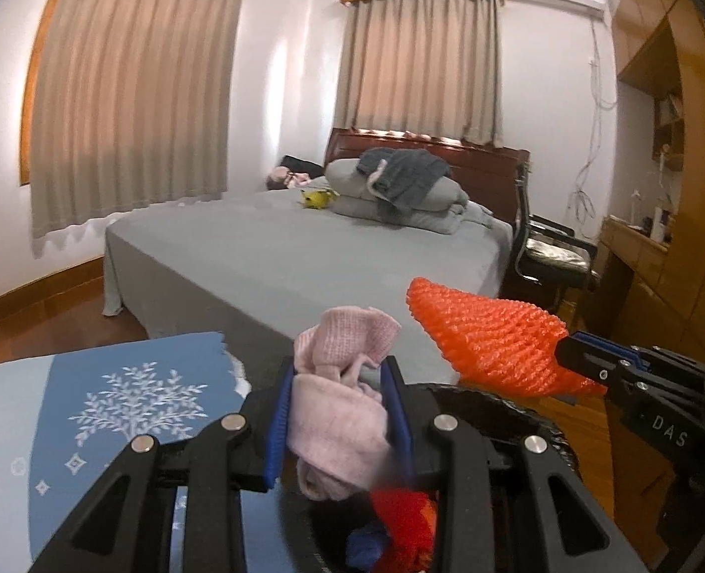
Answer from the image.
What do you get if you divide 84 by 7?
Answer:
Dividing 84 by 7 gives 12.
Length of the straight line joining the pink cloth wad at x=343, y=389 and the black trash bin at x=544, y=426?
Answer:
about 35.8 cm
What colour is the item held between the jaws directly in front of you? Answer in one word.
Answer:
Pink
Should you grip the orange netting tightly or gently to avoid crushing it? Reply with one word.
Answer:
Gently
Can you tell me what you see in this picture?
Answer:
Gripper jaws hold a bundle of soft cloth above a dark container in a bedroom with a large bed, curtains, a chair and wooden furniture, while another gripper holds some orange netting.
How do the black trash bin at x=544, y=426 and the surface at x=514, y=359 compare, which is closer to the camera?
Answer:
the surface at x=514, y=359
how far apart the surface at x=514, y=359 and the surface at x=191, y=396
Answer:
about 37.2 cm
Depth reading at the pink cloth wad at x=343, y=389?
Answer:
about 9.3 cm
